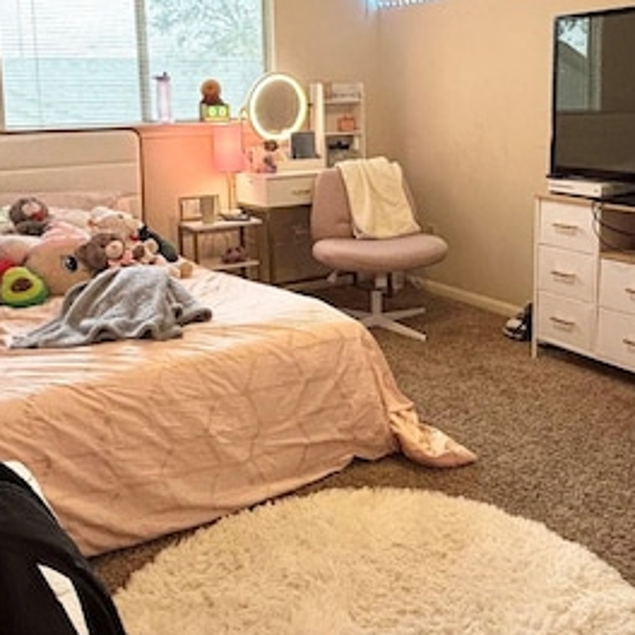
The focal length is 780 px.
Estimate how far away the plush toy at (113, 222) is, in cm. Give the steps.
Opposite edges: (89, 218), (143, 227)
Real span ≈ 24.5 cm
Span in pixels = √((143 - 89)² + (227 - 218)²) = 55 px
Depth = focal length · real span / span in pixels = 780 · 24.5 / 55 = 347.5 cm
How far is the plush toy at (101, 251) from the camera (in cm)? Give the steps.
Opposite edges: (75, 253), (125, 253)
Real span ≈ 20.9 cm
Span in pixels = 125 - 75 = 50 px
Depth = focal length · real span / span in pixels = 780 · 20.9 / 50 = 326.0 cm
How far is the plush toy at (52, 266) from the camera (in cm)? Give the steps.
Opposite edges: (56, 228), (56, 296)
Real span ≈ 28.0 cm
Span in pixels = 296 - 228 = 68 px
Depth = focal length · real span / span in pixels = 780 · 28.0 / 68 = 321.2 cm
